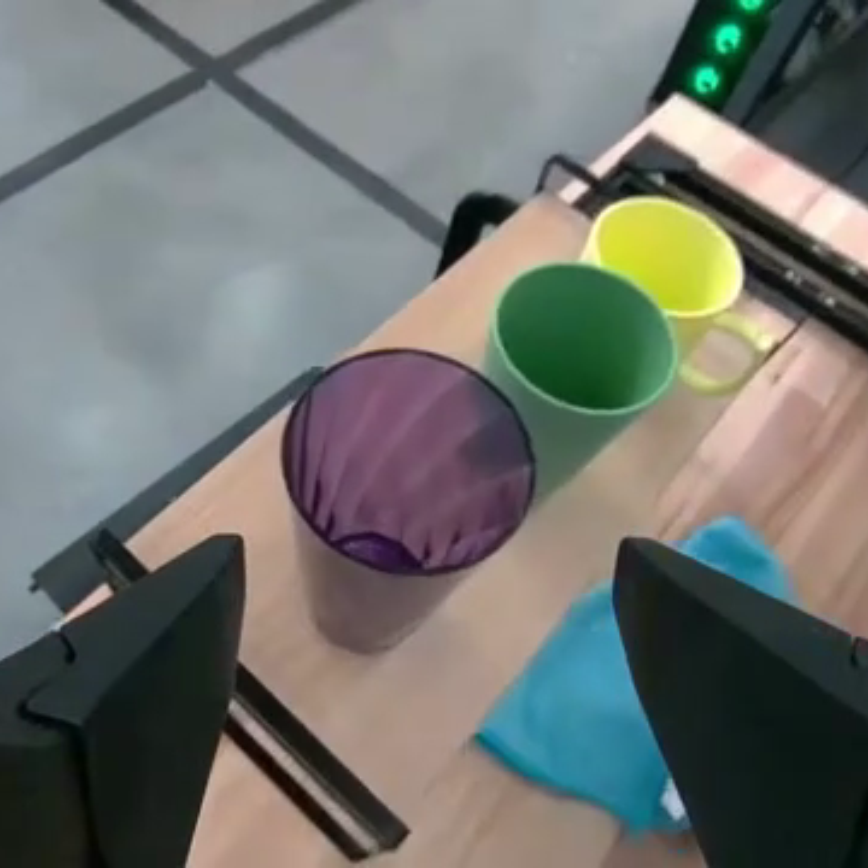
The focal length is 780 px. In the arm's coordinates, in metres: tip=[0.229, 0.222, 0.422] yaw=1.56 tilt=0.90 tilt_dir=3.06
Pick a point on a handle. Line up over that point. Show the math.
Handle: at (736, 324)
Where the gripper would land: (346, 812)
Error right in the picture ≈ 0.208 m
Error up in the picture ≈ 0.238 m
Picture right, in the arm's axes = (cos(yaw), sin(yaw)) = (cos(1.56), sin(1.56)) = (0.011, 1.000)
Picture up, in the arm's axes = (-sin(yaw), cos(yaw)) = (-1.000, 0.011)
Move = error right · picture right + error up · picture up = 0.208 · (0.011, 1.000) + 0.238 · (-1.000, 0.011) = (-0.236, 0.211) m
Goal = tip + move = (0.229, 0.222) + (-0.236, 0.211) = (-0.007, 0.433) m
Length of the move = √((-0.236)² + 0.211²) = 0.317 m
Lined up before moving (within 0.02 m)? 0.317 ≥ 0.02, so no
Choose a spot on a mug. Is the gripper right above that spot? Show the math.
Mug: at (661, 244)
Where the gripper would land: (346, 812)
Error right in the picture ≈ 0.176 m
Error up in the picture ≈ 0.295 m
Picture right, in the arm's axes = (cos(yaw), sin(yaw)) = (cos(1.56), sin(1.56)) = (0.011, 1.000)
Picture up, in the arm's axes = (-sin(yaw), cos(yaw)) = (-1.000, 0.011)
Move = error right · picture right + error up · picture up = 0.176 · (0.011, 1.000) + 0.295 · (-1.000, 0.011) = (-0.293, 0.179) m
Goal = tip + move = (0.229, 0.222) + (-0.293, 0.179) = (-0.064, 0.401) m
Length of the move = √((-0.293)² + 0.179²) = 0.343 m
Lined up (within 0.02 m)? 0.343 ≥ 0.02, so no
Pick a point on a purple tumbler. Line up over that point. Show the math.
Purple tumbler: at (408, 456)
Where the gripper would land: (346, 812)
Error right in the picture ≈ 0.021 m
Error up in the picture ≈ 0.132 m
Picture right, in the arm's axes = (cos(yaw), sin(yaw)) = (cos(1.56), sin(1.56)) = (0.011, 1.000)
Picture up, in the arm's axes = (-sin(yaw), cos(yaw)) = (-1.000, 0.011)
Move = error right · picture right + error up · picture up = 0.021 · (0.011, 1.000) + 0.132 · (-1.000, 0.011) = (-0.132, 0.022) m
Goal = tip + move = (0.229, 0.222) + (-0.132, 0.022) = (0.097, 0.244) m
Length of the move = √((-0.132)² + 0.022²) = 0.134 m
Lined up before moving (within 0.02 m)? 0.134 ≥ 0.02, so no
